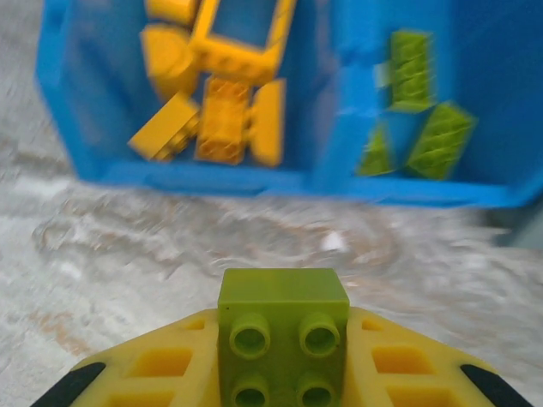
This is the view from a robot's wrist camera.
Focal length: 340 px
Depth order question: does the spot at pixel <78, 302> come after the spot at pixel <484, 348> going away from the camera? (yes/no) No
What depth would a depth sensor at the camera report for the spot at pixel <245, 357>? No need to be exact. Approx. 78 millimetres
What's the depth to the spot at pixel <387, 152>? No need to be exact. Approx. 275 millimetres
